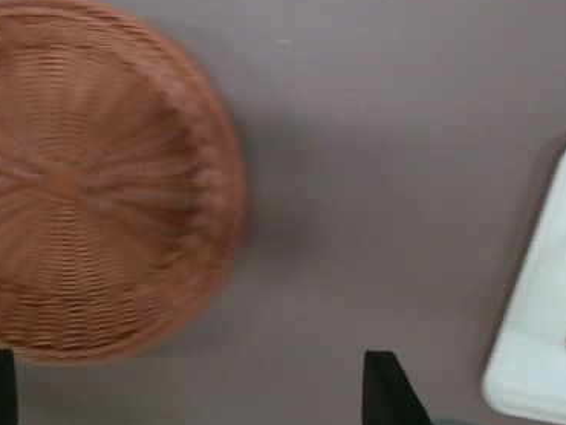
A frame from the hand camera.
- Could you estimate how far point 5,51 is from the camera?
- 43.4 cm
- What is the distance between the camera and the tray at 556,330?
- 54.7 cm
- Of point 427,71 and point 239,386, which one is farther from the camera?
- point 239,386
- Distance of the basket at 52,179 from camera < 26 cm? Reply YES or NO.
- NO
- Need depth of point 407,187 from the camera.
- 50.5 cm
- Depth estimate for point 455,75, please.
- 48.0 cm
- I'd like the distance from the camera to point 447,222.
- 51.6 cm
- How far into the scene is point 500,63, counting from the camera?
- 47.9 cm
